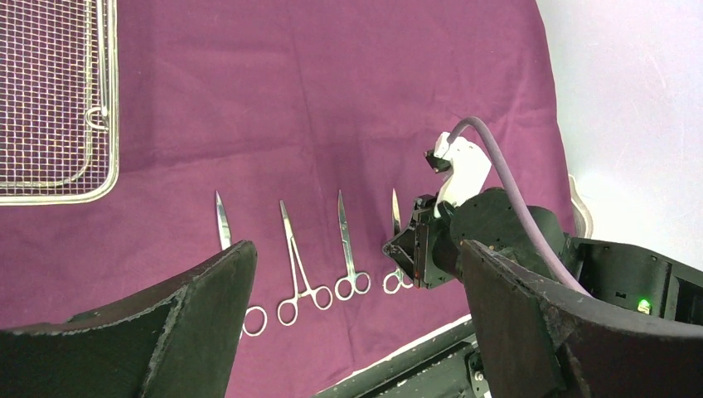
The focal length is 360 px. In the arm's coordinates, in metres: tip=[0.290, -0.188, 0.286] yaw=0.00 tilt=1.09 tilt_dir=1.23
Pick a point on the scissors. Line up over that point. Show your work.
Scissors: at (311, 292)
Spot straight below the gripper: (220, 242)
Error right in the image ≈ 0.107 m
Error up in the image ≈ -0.059 m
Image right, in the arm's axes = (cos(yaw), sin(yaw)) = (cos(0.00), sin(0.00)) = (1.000, 0.000)
Image up, in the arm's axes = (-sin(yaw), cos(yaw)) = (0.000, 1.000)
Move = error right * image right + error up * image up = 0.107 * (1.000, 0.000) + (-0.059) * (0.000, 1.000) = (0.107, -0.059) m
Target = tip + move = (0.290, -0.188) + (0.107, -0.059) = (0.397, -0.247) m
Distance to move = sqrt(0.107^2 + (-0.059)^2) = 0.122 m
Already lined up (within 0.02 m)? 0.122 >= 0.02, so no
